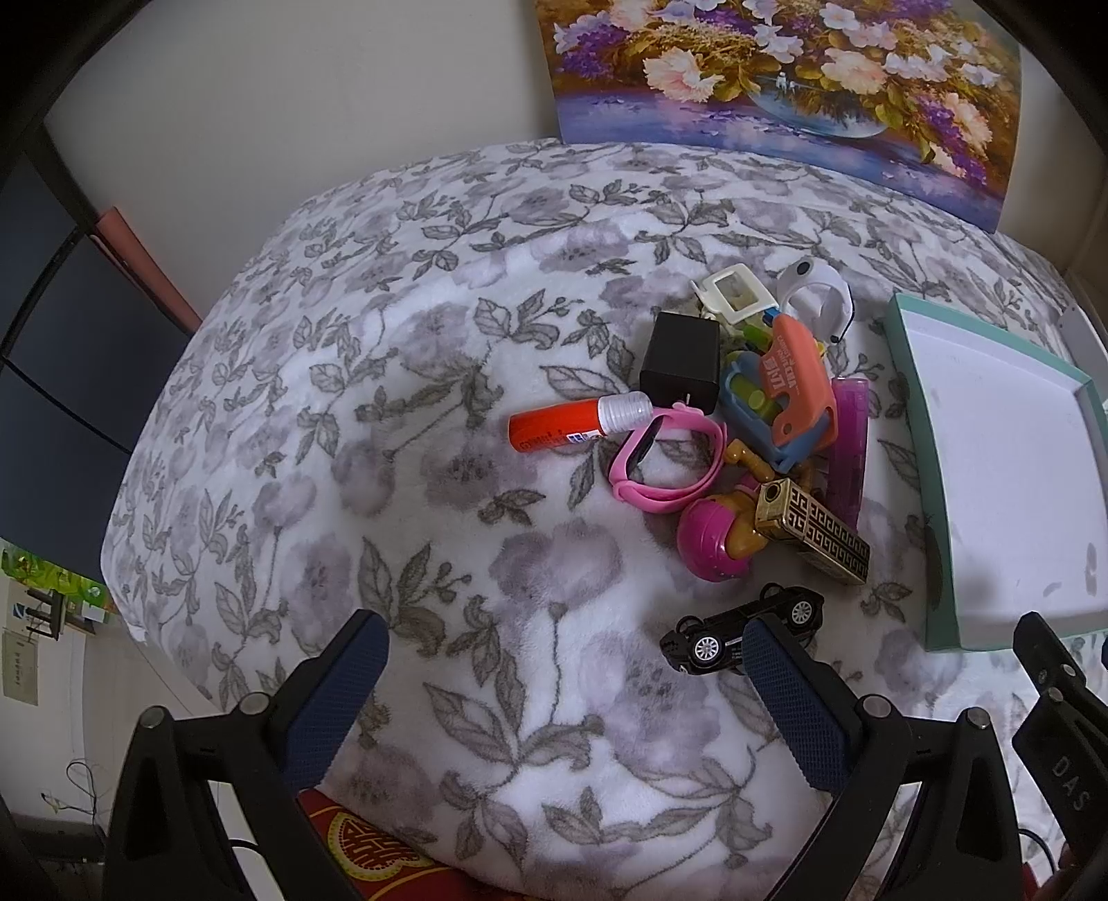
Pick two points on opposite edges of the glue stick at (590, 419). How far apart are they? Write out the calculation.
Actual span ≈ 7.5 cm
Opposite edges: (508, 434), (652, 408)
Span in pixels = √((652 − 508)² + (434 − 408)²) = 146 px
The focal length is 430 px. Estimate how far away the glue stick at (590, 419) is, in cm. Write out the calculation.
Depth = focal length × actual span ÷ span in pixels = 430 × 7.5 ÷ 146 = 22.1 cm
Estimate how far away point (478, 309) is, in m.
0.292
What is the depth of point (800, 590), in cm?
16.4
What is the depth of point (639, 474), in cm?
22.0
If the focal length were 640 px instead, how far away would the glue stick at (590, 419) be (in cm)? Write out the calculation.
Depth = focal length × actual span ÷ span in pixels = 640 × 7.5 ÷ 146 = 32.9 cm
